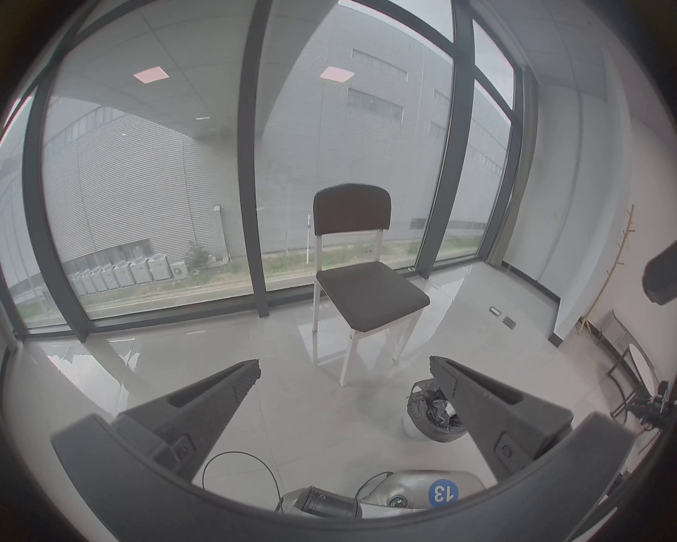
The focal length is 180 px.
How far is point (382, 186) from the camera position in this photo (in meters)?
1.18

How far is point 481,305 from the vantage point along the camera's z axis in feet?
4.60

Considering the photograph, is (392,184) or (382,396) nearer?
(382,396)

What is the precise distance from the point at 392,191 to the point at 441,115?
2.640ft

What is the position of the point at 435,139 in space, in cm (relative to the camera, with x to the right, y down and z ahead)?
(77.3, -104.1, 113.7)

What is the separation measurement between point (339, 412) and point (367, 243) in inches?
43.57

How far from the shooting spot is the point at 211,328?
0.94 metres

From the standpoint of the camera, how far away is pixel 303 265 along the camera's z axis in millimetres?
1234

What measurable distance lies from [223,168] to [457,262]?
2447 mm

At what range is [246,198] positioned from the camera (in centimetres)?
72.3

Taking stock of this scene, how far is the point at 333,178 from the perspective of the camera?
1012 millimetres

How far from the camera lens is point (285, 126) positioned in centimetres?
75.4

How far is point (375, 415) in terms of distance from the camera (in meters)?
0.66

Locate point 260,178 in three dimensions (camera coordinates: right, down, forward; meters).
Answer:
(-0.407, -0.486, 0.843)

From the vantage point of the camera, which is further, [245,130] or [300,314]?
[300,314]

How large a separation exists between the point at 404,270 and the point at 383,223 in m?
0.94

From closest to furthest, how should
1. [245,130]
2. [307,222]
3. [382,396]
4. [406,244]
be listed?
[245,130] < [382,396] < [307,222] < [406,244]

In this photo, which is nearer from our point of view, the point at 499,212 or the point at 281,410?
the point at 281,410

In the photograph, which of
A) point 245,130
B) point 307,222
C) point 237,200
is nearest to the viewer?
point 245,130

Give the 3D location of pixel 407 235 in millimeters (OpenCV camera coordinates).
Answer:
(603, -318, 1516)

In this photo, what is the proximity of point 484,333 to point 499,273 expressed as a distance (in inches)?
60.27

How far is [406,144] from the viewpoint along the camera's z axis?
1.07 metres

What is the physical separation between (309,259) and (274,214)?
1.273ft
